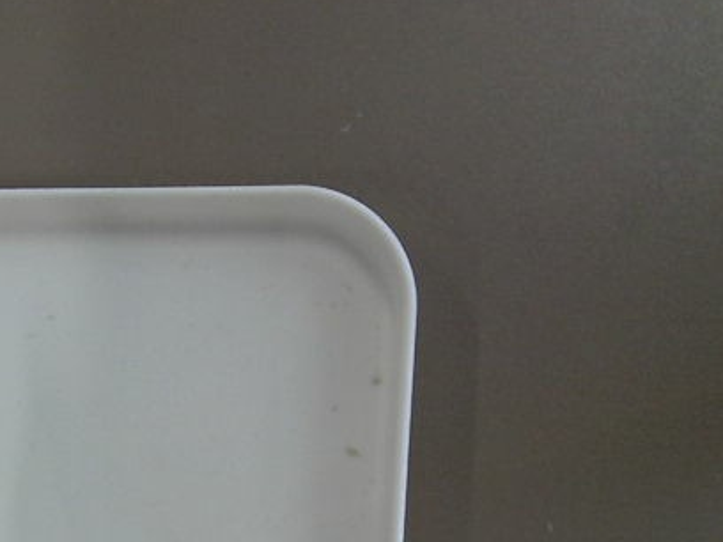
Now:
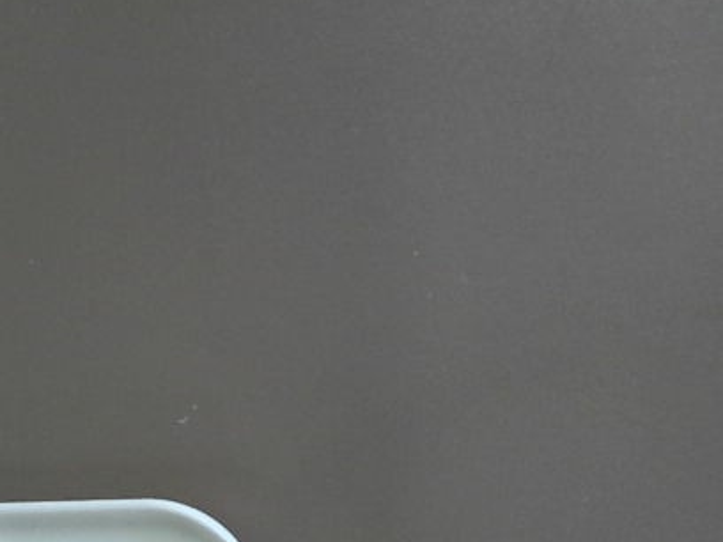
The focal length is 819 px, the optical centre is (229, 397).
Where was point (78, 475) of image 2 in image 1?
[227, 175]
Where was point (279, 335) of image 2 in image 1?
[457, 29]
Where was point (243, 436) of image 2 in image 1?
[408, 134]
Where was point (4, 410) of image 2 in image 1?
[158, 109]
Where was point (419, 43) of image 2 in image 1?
out of view
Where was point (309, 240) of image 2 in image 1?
out of view
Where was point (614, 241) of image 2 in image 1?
out of view
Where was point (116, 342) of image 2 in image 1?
[283, 39]
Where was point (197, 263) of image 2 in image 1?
out of view
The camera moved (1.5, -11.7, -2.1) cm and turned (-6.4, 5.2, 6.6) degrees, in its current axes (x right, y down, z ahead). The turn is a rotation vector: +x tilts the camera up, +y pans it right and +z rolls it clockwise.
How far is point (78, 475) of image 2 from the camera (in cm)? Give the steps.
Match in image 1: (227, 175)
Lens distortion: small
With the camera's turn undone = (227, 175) rotated by (6.4, -5.2, -6.6) degrees = (119, 78)
Shift in y = 78 - 475 = -397 px
Pixels from centre = 78 - 397 = -319 px
Depth = (focal length · move down - pixels from centre · move ahead) / shift = (819 · (-11.7) - (-319) · (-2.1)) / (-397) = (-9582.3 - 669.9) / (-397) = -10252.2 / (-397) = 25.8 cm
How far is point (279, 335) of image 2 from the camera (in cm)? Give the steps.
Match in image 1: (457, 29)
Lens distortion: small
With the camera's turn undone = (457, 29) rotated by (6.4, -5.2, -6.6) degrees = (339, -100)
Shift in y = -100 - 335 = -435 px
Pixels from centre = -100 - 397 = -497 px
Depth = (focal length · move down - pixels from centre · move ahead) / shift = (819 · (-11.7) - (-497) · (-2.1)) / (-435) = (-9582.3 - 1043.7) / (-435) = -10626 / (-435) = 24.4 cm
